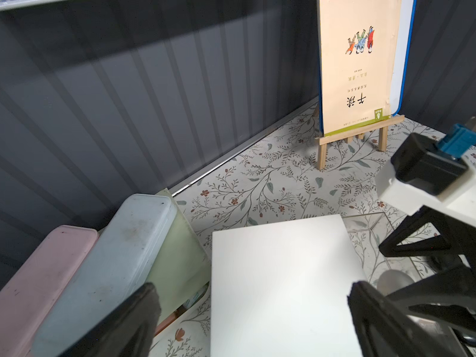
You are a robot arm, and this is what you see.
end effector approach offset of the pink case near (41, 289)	10 cm.
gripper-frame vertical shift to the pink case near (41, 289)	Down 14 cm.
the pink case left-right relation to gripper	Left.
